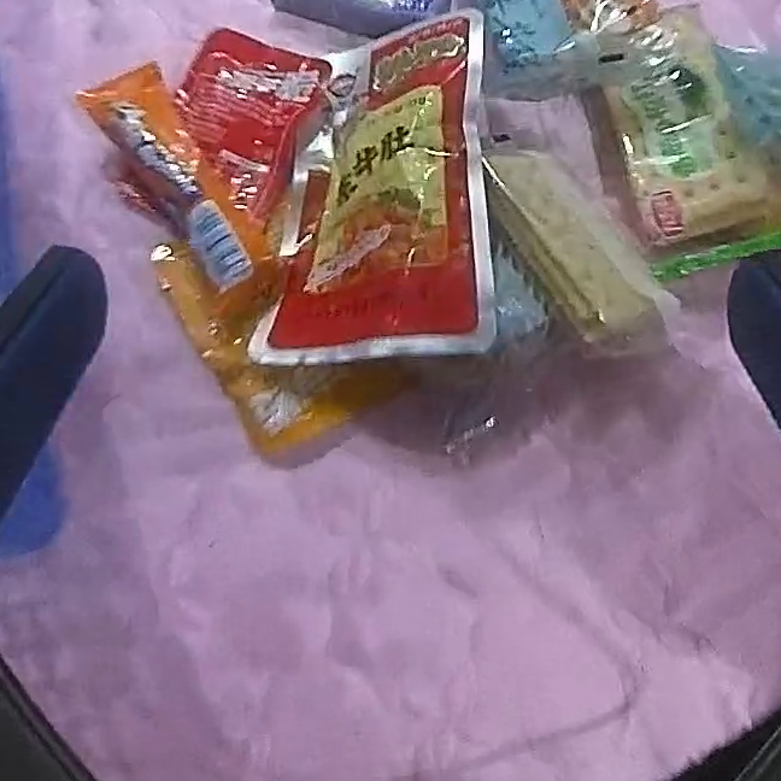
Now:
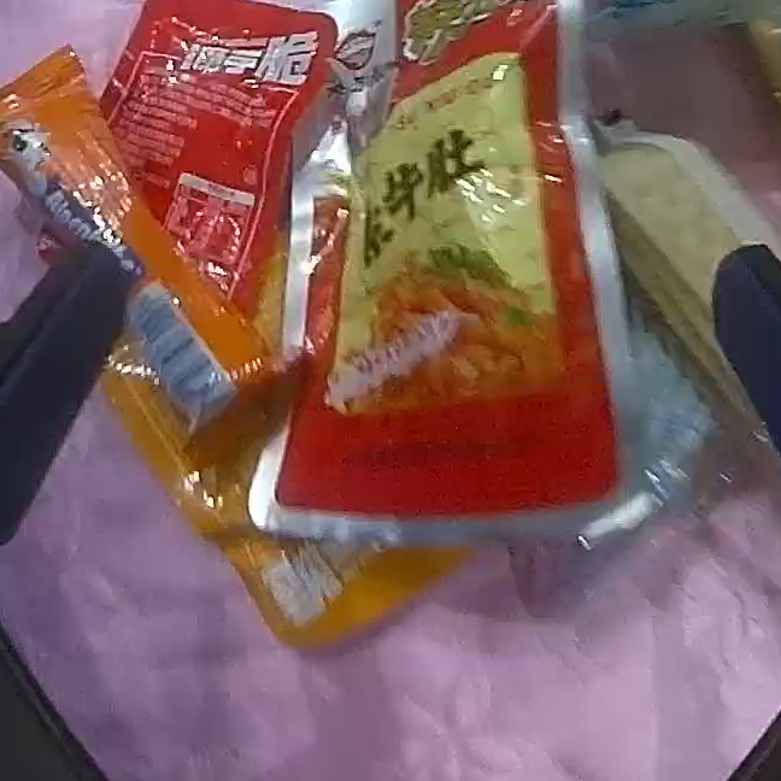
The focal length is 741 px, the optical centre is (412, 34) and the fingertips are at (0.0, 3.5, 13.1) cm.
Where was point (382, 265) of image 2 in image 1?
[348, 205]
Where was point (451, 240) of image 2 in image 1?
[390, 186]
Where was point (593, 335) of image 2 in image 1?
[468, 240]
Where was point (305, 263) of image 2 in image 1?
[299, 209]
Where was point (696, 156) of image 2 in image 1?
[549, 162]
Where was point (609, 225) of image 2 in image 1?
[484, 184]
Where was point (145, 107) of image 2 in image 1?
[201, 108]
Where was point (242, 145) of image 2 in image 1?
[264, 135]
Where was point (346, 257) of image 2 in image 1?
[325, 206]
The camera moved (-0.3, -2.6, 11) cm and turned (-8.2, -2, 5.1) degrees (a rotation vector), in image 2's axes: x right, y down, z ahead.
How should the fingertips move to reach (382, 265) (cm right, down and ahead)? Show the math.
Same point in image 1: (348, 205)
Lens distortion: small
Corrected for the turn = (348, 205) rotated by (8.2, 2, -5.1) degrees = (386, 100)
Parallax in y = 100 − 265 = -165 px
Pixels from centre = 100 − 34 = 66 px
Depth = (focal length × move down − pixels from centre × move ahead) / parallax = (741 × (-2.6) − 66 × 11) / (-165) = (-1926.6 − 726) / (-165) = -2652.6 / (-165) = 16.1 cm
Right of the camera ≈ -0.7 cm
Down from the camera ≈ 5.2 cm
Offset = (right, down, depth) − fingertips = (-0.7, 5.2, 16.1) − (0.0, 3.5, 13.1) = (-0.7, 1.7, 3.0) cm
Between the fingers? no
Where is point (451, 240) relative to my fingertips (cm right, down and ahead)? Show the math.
Same point in image 1: (390, 186)
Lens distortion: small
Corrected for the turn = (390, 186) rotated by (8.2, 2, -5.1) degrees = (425, 78)
Parallax in y = 78 − 240 = -162 px
Pixels from centre = 78 − 34 = 44 px
Depth = (focal length × move down − pixels from centre × move ahead) / parallax = (741 × (-2.6) − 44 × 11) / (-162) = (-1926.6 − 484) / (-162) = -2410.6 / (-162) = 14.9 cm
Right of the camera ≈ 0.8 cm
Down from the camera ≈ 4.3 cm
Offset = (right, down, depth) − fingertips = (0.8, 4.3, 14.9) − (0.0, 3.5, 13.1) = (0.8, 0.8, 1.8) cm
Between the fingers? no
